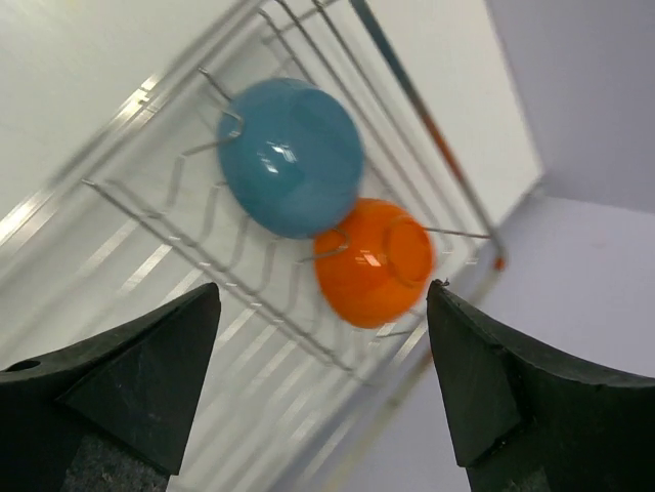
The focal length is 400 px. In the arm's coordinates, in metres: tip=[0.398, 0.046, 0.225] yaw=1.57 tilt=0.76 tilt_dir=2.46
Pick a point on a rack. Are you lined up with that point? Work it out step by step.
Rack: pixel (133, 267)
Where the gripper would land if it went straight down: (196, 198)
Gap right in the picture ≈ -0.053 m
Gap up in the picture ≈ -0.048 m
Picture right, in the arm's axes = (cos(yaw), sin(yaw)) = (cos(1.57), sin(1.57)) = (0.001, 1.000)
Picture up, in the arm's axes = (-sin(yaw), cos(yaw)) = (-1.000, 0.001)
Move = gap right × picture right + gap up × picture up = -0.053 × (0.001, 1.000) + (-0.048) × (-1.000, 0.001) = (0.048, -0.053) m
Goal = tip + move = (0.398, 0.046) + (0.048, -0.053) = (0.446, -0.007) m
Distance to move = √(0.048² + (-0.053)²) = 0.072 m
Lined up (within 0.02 m)? 0.072 ≥ 0.02, so no
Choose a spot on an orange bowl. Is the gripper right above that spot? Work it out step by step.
Orange bowl: pixel (374, 261)
Where the gripper would land if it went straight down: (196, 198)
Gap right in the picture ≈ 0.107 m
Gap up in the picture ≈ -0.044 m
Picture right, in the arm's axes = (cos(yaw), sin(yaw)) = (cos(1.57), sin(1.57)) = (0.001, 1.000)
Picture up, in the arm's axes = (-sin(yaw), cos(yaw)) = (-1.000, 0.001)
Move = gap right × picture right + gap up × picture up = 0.107 × (0.001, 1.000) + (-0.044) × (-1.000, 0.001) = (0.044, 0.107) m
Goal = tip + move = (0.398, 0.046) + (0.044, 0.107) = (0.442, 0.153) m
Distance to move = √(0.044² + 0.107²) = 0.116 m
Lined up (within 0.02 m)? 0.116 ≥ 0.02, so no
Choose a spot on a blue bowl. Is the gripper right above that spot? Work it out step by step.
Blue bowl: pixel (292, 156)
Where the gripper would land if it went straight down: (196, 198)
Gap right in the picture ≈ 0.040 m
Gap up in the picture ≈ 0.039 m
Picture right, in the arm's axes = (cos(yaw), sin(yaw)) = (cos(1.57), sin(1.57)) = (0.001, 1.000)
Picture up, in the arm's axes = (-sin(yaw), cos(yaw)) = (-1.000, 0.001)
Move = gap right × picture right + gap up × picture up = 0.040 × (0.001, 1.000) + 0.039 × (-1.000, 0.001) = (-0.039, 0.040) m
Goal = tip + move = (0.398, 0.046) + (-0.039, 0.040) = (0.359, 0.086) m
Distance to move = √((-0.039)² + 0.040²) = 0.056 m
Lined up (within 0.02 m)? 0.056 ≥ 0.02, so no
